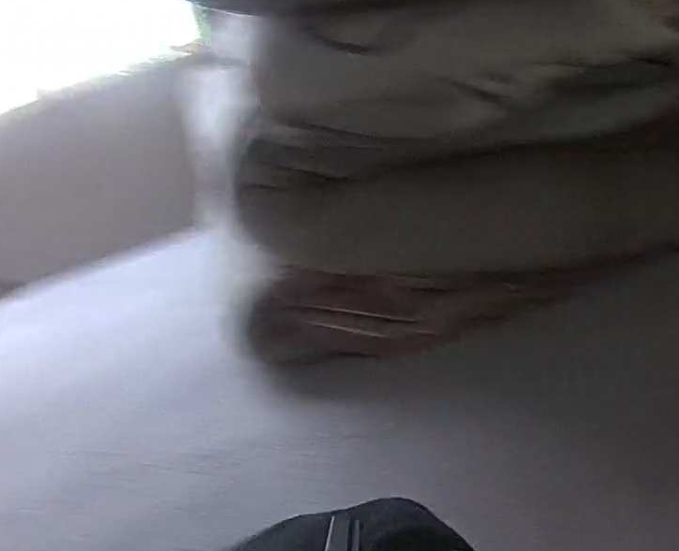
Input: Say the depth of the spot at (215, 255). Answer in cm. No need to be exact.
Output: 121 centimetres
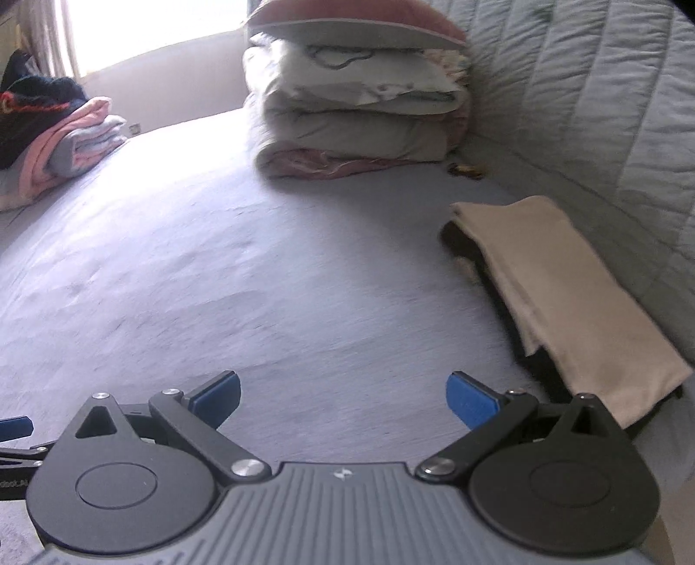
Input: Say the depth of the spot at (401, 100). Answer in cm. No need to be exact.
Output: 57 centimetres
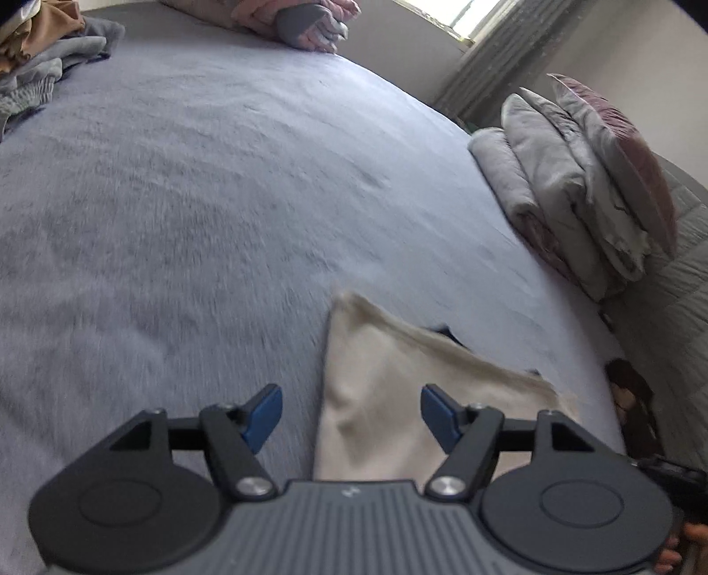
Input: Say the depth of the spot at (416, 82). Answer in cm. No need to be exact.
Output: 189 centimetres
